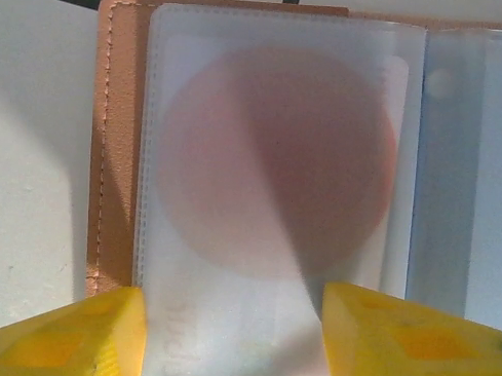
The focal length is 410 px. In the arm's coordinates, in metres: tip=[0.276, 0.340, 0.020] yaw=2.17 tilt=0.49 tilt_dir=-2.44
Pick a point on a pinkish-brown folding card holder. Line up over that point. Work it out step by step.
Pinkish-brown folding card holder: at (116, 143)
Going straight down, the gripper lands at: (232, 307)
Offset right in the image ~ -0.028 m
Offset up in the image ~ 0.039 m
Image right, in the arm's axes = (cos(yaw), sin(yaw)) = (cos(2.17), sin(2.17)) = (-0.564, 0.826)
Image up, in the arm's axes = (-sin(yaw), cos(yaw)) = (-0.826, -0.564)
Move = offset right * image right + offset up * image up = -0.028 * (-0.564, 0.826) + 0.039 * (-0.826, -0.564) = (-0.016, -0.045) m
Target = tip + move = (0.276, 0.340) + (-0.016, -0.045) = (0.260, 0.295) m
Length of the move = sqrt((-0.016)**2 + (-0.045)**2) = 0.048 m
Lined up before moving (within 0.02 m)? 0.048 >= 0.02, so no
